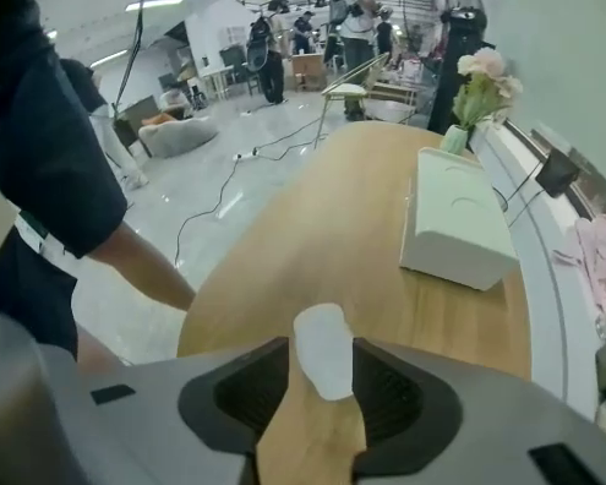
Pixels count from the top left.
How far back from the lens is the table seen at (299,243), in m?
0.292 m

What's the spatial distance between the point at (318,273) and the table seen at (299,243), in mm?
63 mm

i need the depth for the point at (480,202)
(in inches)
8.0 in

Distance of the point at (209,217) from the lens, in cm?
110.9 cm

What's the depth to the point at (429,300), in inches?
8.1 in

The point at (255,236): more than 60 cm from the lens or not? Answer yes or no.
no

